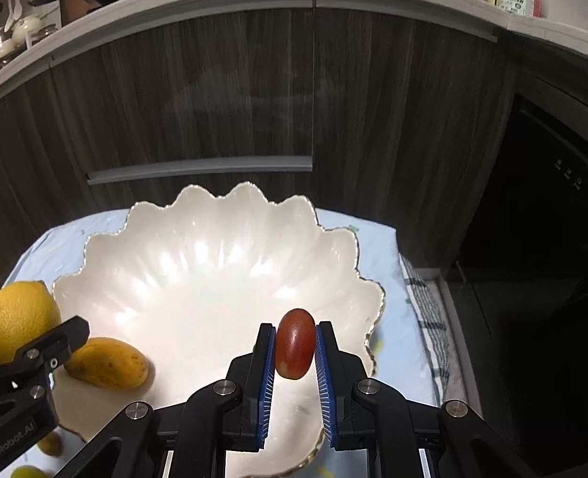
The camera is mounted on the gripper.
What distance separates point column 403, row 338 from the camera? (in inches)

9.0 inches

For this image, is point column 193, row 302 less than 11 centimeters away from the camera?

no

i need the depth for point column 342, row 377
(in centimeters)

7.8 centimeters

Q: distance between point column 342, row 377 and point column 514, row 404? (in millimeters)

592 millimeters

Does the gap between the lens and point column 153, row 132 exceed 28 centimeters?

yes

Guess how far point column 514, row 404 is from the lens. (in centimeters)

38.2 centimeters

